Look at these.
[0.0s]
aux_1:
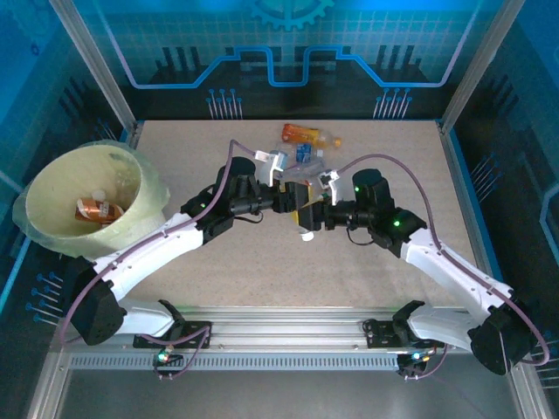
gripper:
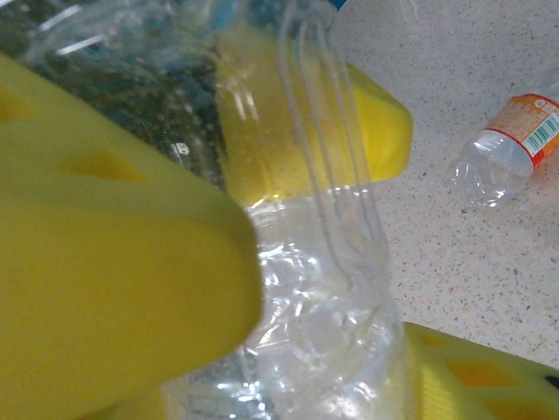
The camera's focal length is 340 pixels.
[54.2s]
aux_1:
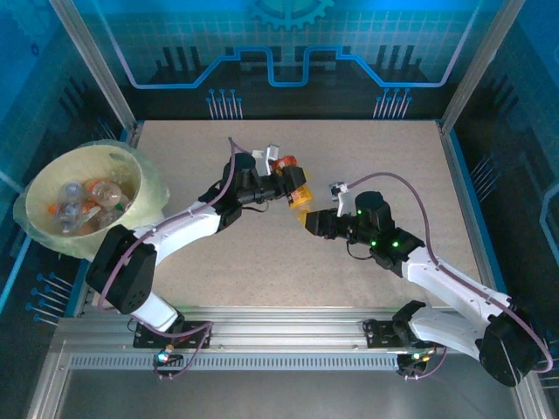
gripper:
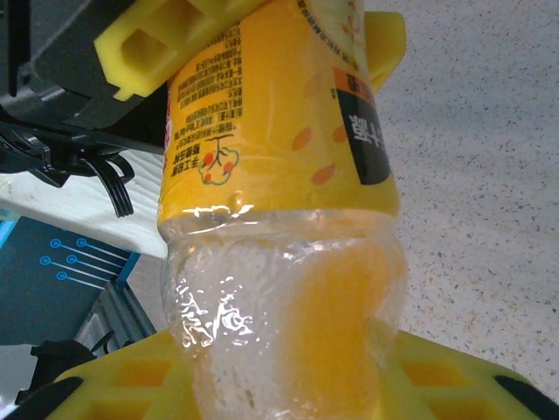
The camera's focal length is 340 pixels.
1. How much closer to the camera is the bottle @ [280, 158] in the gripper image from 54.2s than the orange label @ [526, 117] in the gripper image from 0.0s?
19.6 cm.
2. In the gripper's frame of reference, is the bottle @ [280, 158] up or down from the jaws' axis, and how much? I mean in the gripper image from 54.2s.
5.2 cm up.
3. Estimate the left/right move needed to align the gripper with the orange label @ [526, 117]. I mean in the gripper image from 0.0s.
19.1 cm to the right.
